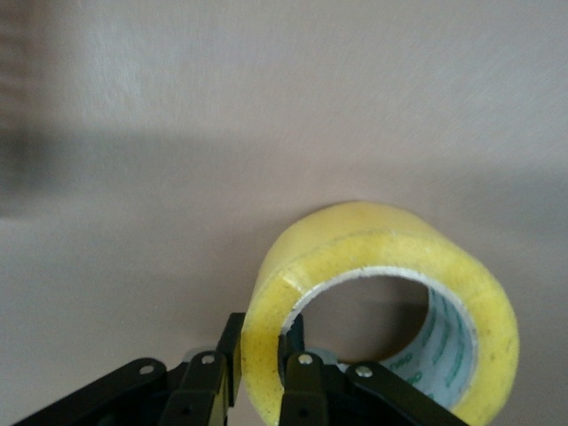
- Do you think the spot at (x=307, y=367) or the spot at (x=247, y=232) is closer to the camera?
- Weighing the spot at (x=307, y=367) against the spot at (x=247, y=232) for camera distance, the nearer is the spot at (x=307, y=367).
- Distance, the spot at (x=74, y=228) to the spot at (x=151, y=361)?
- The distance separating the spot at (x=74, y=228) and the spot at (x=151, y=361) is roughly 103 mm.
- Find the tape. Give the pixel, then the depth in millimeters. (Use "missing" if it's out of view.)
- (x=377, y=302), 179 mm
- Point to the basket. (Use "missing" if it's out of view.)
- missing
